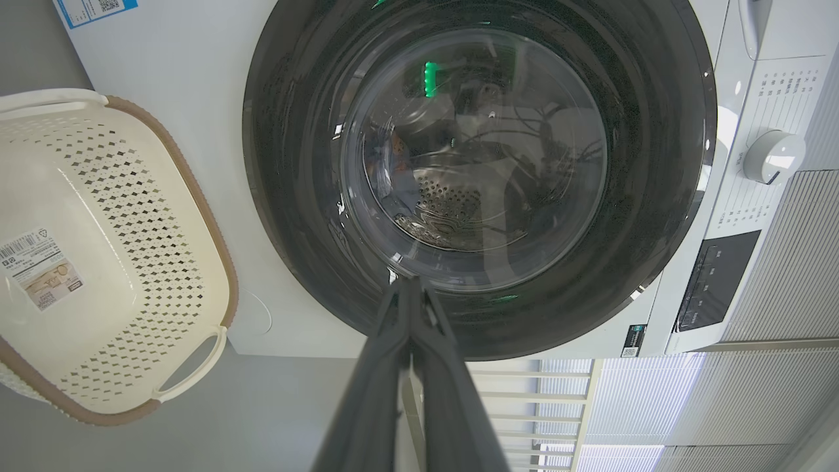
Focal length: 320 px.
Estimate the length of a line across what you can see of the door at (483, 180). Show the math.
Physical size ≈ 44.3 cm
Endpoints: (249, 180), (699, 180)
Size in the image = 699 - 249 = 450 px
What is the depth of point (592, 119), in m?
0.31
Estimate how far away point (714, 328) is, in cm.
38.9
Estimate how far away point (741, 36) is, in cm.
25.2
